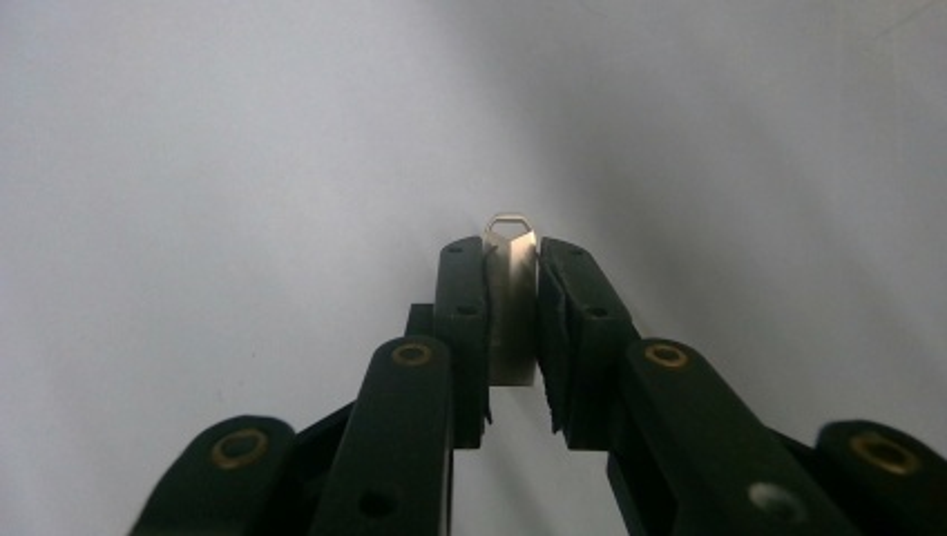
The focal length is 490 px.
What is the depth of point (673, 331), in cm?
12.5
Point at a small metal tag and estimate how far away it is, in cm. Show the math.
Location: (508, 251)
Endpoints: (508, 214), (516, 384)
Size in the image = √((516 - 508)² + (384 - 214)²) = 170 px
True size ≈ 3.4 cm
Depth = focal length · true size / size in the image = 490 · 3.4 / 170 = 9.8 cm
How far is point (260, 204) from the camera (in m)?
0.131
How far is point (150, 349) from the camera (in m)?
0.126
